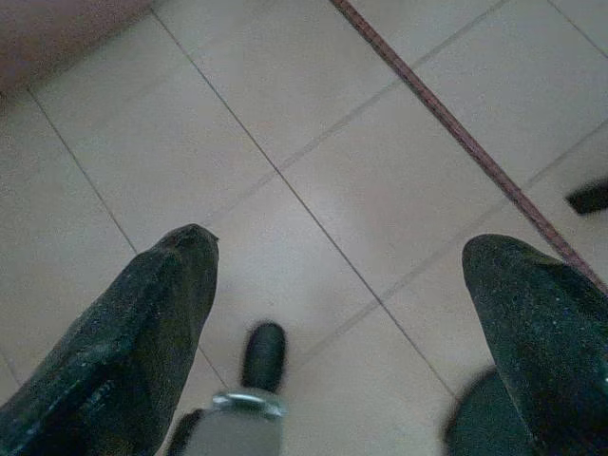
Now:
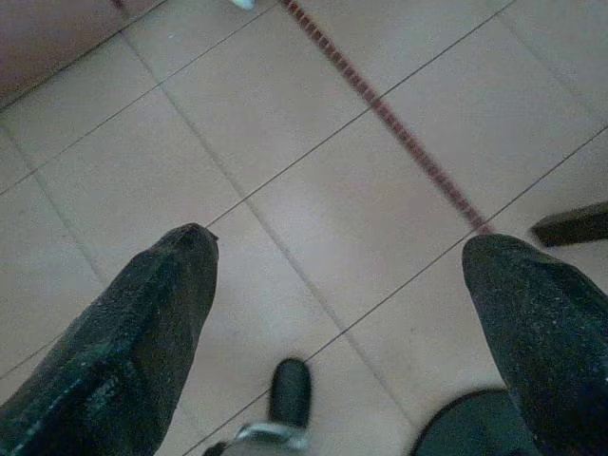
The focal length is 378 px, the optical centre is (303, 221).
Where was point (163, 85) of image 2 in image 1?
[193, 58]
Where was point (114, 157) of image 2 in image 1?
[146, 130]
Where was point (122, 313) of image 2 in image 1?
on the gripper
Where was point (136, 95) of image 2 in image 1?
[166, 69]
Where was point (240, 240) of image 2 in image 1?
[272, 211]
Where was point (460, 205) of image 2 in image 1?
[491, 176]
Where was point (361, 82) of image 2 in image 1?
[390, 52]
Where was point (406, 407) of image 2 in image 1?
[438, 375]
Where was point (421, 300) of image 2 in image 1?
[453, 270]
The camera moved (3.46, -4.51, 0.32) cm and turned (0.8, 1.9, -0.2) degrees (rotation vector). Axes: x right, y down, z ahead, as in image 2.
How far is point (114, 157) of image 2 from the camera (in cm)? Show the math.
Same point in image 1: (146, 130)
Lens distortion: small
With the camera's turn undone = (146, 130) rotated by (-0.8, -1.9, 0.2) degrees = (132, 134)
Shift in y = 134 - 157 = -23 px
Pixels from centre = 134 - 221 = -87 px
Depth = (focal length × move down - pixels from centre × move ahead) / shift = (378 × (-4.51) - (-87) × 0.32) / (-23) = (-1704.78 - (-27.84)) / (-23) = -1676.94 / (-23) = 72.9 cm
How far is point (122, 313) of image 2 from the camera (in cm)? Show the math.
Same point in image 1: it moves with the camera, so can't triangulate
Depth by eye ≈ 6.2 cm
